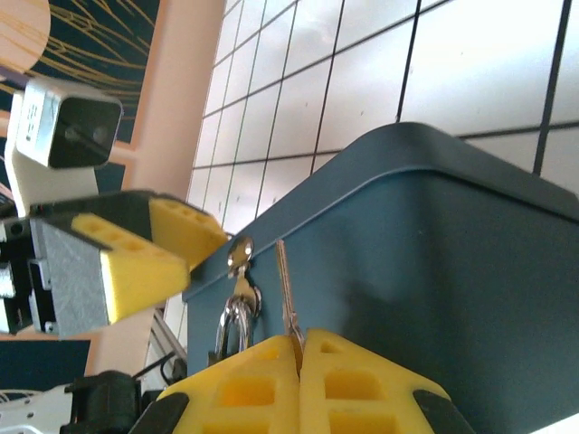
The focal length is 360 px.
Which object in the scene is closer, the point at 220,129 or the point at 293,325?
the point at 293,325

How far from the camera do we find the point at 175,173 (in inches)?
28.84

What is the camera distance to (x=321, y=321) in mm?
105

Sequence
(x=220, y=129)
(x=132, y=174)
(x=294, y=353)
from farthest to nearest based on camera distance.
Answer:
(x=132, y=174), (x=220, y=129), (x=294, y=353)

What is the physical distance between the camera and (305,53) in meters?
0.398

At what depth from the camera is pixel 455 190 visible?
0.090 meters

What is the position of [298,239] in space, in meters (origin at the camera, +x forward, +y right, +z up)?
(0.119, 0.003, -0.006)

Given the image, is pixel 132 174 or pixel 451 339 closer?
pixel 451 339

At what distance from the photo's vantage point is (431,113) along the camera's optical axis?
0.240 meters

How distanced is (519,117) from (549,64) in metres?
0.028

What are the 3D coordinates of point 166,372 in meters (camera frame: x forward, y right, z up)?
(0.571, -0.198, -0.245)

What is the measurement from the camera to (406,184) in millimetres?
88

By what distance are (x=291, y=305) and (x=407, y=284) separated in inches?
1.14

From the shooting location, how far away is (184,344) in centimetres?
57.2

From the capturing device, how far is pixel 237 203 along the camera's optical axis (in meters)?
0.486

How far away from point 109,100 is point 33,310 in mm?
120

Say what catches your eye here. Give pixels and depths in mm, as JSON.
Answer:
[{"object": "padlock", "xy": [233, 325], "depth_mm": 136}, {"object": "key", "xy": [286, 289], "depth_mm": 93}]

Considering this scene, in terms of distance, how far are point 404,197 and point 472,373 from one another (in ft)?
0.142
